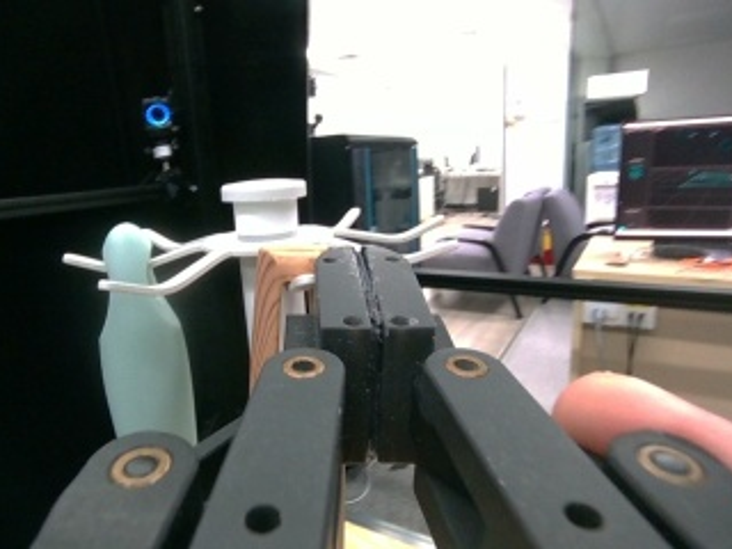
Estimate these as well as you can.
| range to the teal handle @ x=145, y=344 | 0.4 ft |
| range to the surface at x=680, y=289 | 3.2 ft |
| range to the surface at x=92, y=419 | 3.9 ft |
